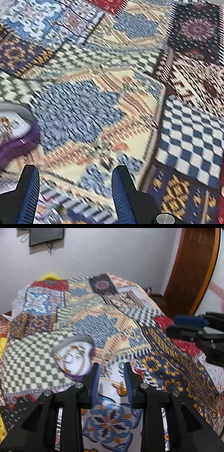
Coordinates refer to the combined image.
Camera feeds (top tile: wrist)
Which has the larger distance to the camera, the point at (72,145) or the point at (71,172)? The point at (72,145)
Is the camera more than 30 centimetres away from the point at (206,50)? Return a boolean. True
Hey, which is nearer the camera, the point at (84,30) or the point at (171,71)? The point at (171,71)
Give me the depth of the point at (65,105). Approx. 32.8 centimetres
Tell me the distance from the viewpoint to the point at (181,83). Approx. 41.1 centimetres
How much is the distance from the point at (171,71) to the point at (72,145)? Approx. 23.8 centimetres
